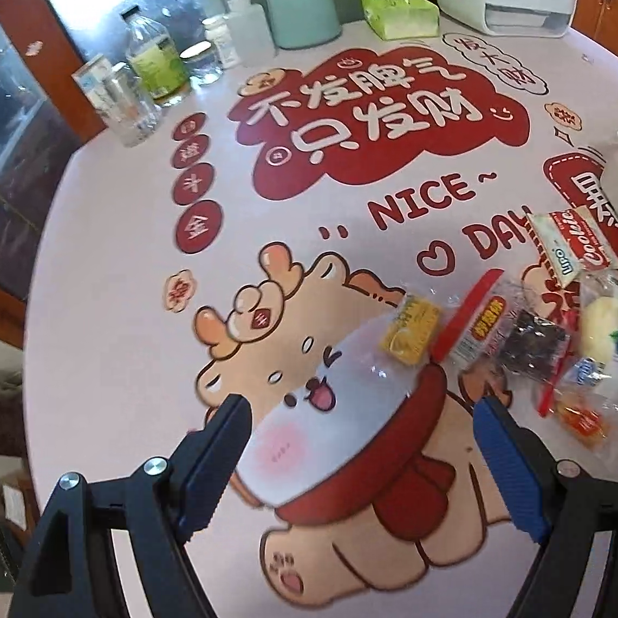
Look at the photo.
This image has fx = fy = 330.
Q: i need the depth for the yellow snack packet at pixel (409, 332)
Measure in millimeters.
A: 203 mm
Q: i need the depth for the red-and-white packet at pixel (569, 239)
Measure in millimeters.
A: 220 mm
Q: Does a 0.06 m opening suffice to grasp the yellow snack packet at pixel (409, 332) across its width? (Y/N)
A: Y
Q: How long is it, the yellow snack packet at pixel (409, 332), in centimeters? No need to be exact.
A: 4 cm
